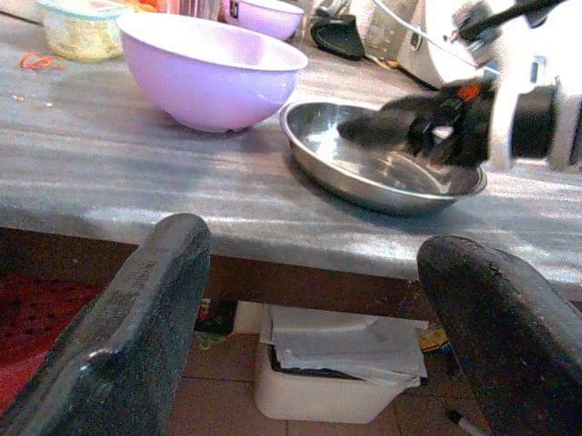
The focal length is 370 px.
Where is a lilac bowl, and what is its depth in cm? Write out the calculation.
Position in the image: (219, 76)
Edges: (124, 53), (288, 97)
Apparent size = sqrt((288 - 124)^2 + (97 - 53)^2) = 170 px
Real size: about 11.9 cm
Distance from the camera = focal length * real size / apparent size = 370 * 11.9 / 170 = 25.9 cm
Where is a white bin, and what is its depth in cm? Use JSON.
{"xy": [334, 400], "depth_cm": 79.0}
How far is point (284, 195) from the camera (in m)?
0.244
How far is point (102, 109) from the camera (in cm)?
28.9
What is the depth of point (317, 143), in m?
0.316
